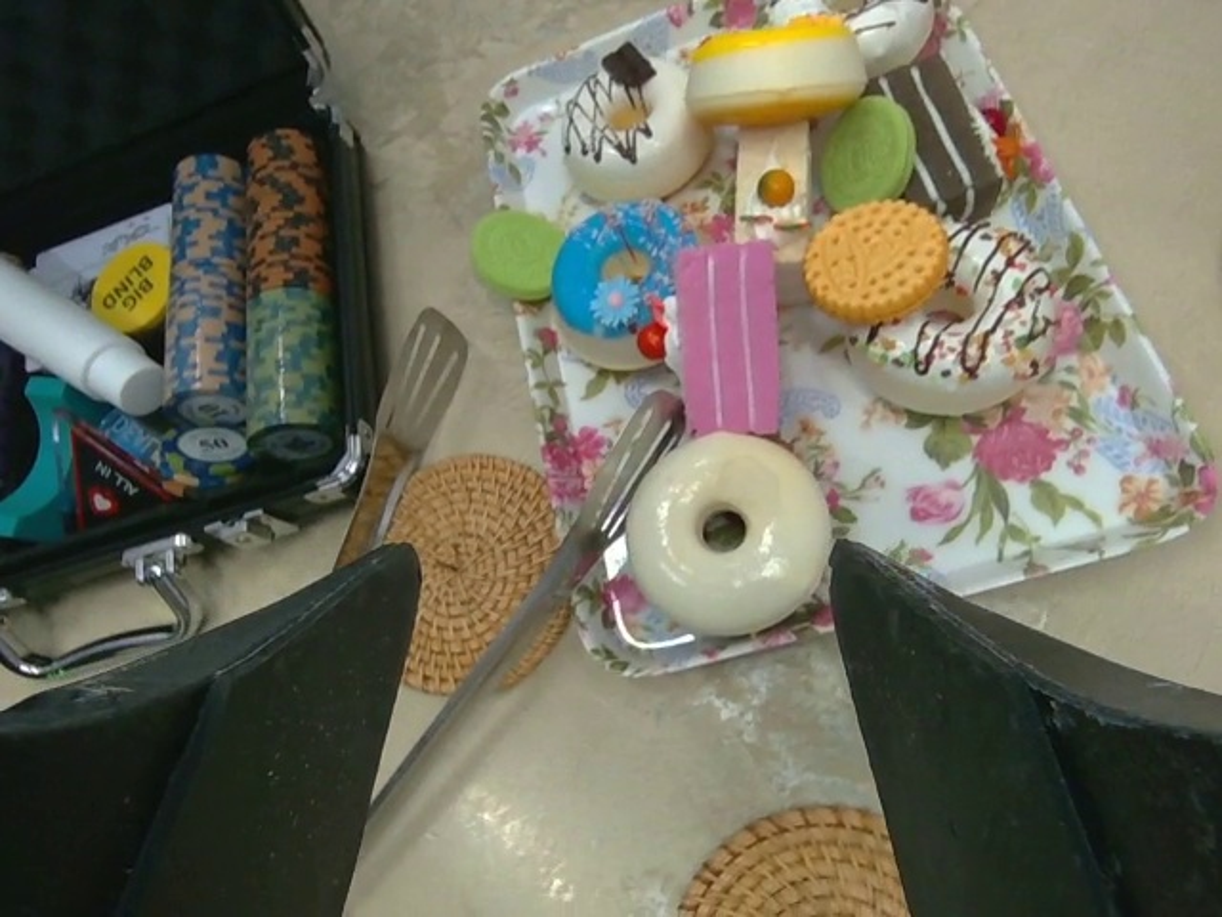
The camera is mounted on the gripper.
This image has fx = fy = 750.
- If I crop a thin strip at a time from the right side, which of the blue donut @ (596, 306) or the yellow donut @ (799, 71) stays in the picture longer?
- The blue donut
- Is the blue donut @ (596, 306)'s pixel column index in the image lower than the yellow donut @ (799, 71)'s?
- Yes
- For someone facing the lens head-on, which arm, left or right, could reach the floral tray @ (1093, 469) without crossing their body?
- Left
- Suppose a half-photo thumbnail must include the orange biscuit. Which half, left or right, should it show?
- Right
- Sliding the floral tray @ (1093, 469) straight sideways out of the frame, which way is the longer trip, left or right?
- Left
